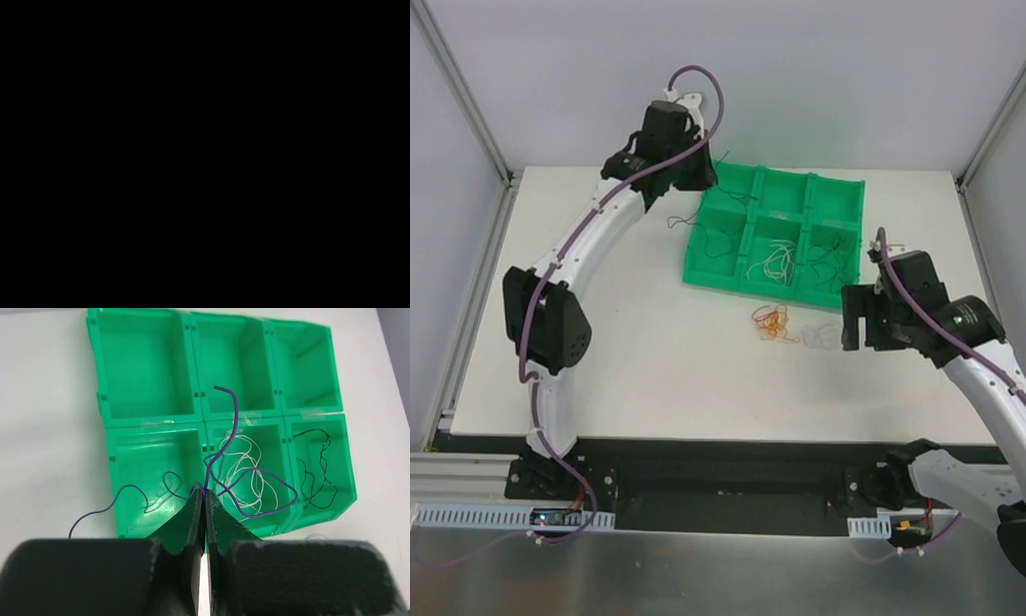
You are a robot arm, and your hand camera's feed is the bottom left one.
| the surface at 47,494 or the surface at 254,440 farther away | surface at 254,440 |
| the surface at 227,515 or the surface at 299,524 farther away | surface at 299,524 |
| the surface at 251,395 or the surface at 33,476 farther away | surface at 251,395 |
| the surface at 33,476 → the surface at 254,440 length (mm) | 316 |
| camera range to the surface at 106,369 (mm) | 352 |
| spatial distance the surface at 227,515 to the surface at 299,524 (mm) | 338 |
